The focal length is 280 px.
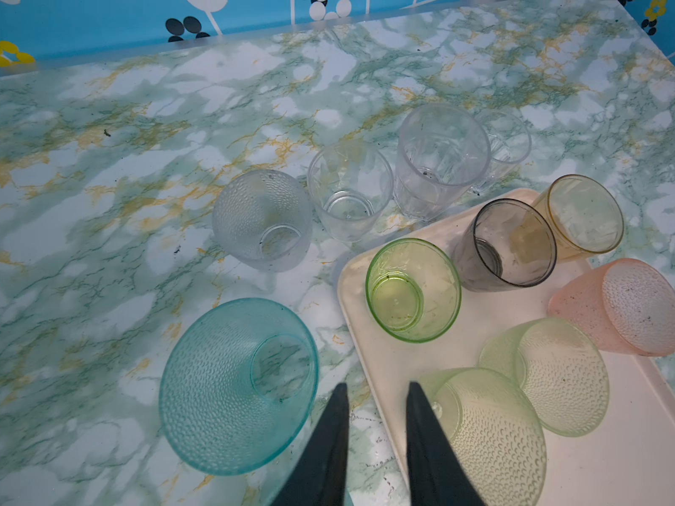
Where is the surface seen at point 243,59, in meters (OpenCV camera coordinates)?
(-0.120, -0.236, 0.374)

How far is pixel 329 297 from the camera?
0.947ft

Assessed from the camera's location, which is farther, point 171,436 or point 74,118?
point 74,118

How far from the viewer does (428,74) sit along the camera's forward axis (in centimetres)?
37.2

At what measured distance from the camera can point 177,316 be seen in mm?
286

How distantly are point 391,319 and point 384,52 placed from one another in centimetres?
34.3

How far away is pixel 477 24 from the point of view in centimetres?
40.3

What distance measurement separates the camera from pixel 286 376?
26.9 cm

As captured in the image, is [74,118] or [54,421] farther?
[74,118]

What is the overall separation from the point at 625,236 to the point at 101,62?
0.67 meters

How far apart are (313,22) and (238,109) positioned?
186mm

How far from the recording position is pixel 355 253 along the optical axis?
0.991 feet

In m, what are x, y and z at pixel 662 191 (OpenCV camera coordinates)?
(0.436, -0.075, 0.319)

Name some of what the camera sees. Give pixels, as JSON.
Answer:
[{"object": "teal glass", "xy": [239, 385]}]

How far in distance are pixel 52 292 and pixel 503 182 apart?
47.1 centimetres

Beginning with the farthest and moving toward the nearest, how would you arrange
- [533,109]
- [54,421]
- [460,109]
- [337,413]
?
[533,109], [54,421], [460,109], [337,413]

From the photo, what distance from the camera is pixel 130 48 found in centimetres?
40.0

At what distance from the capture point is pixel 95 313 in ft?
0.94
